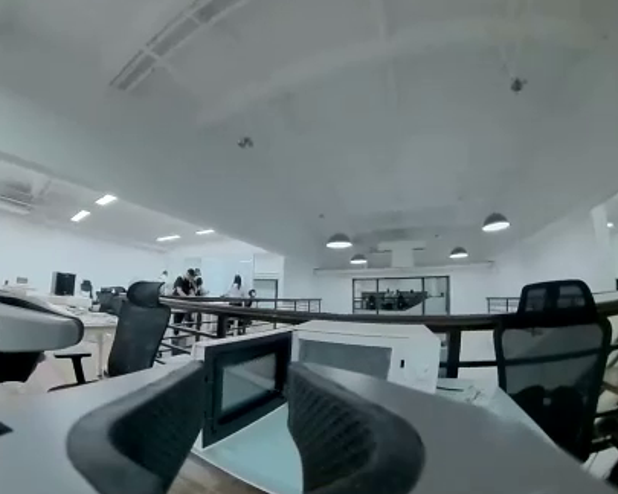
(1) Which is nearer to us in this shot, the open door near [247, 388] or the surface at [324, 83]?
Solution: the open door near [247, 388]
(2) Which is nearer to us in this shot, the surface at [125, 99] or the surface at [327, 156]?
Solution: the surface at [125, 99]
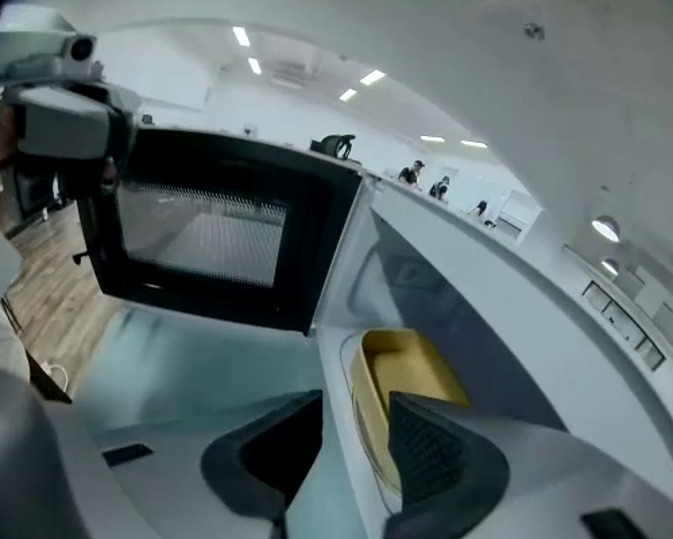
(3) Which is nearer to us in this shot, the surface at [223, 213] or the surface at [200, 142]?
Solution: the surface at [200, 142]
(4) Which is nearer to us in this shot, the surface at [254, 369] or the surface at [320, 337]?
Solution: the surface at [254, 369]
